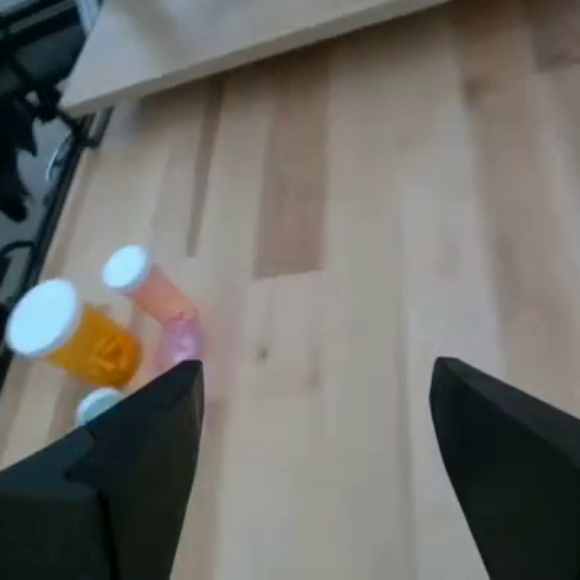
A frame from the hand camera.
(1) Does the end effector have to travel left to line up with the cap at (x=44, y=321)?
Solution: yep
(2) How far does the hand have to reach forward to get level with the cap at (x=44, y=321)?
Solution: 15.3 centimeters in the pointing direction.
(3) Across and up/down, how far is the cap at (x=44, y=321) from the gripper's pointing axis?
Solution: It's 12.9 centimeters left and 5.4 centimeters down.
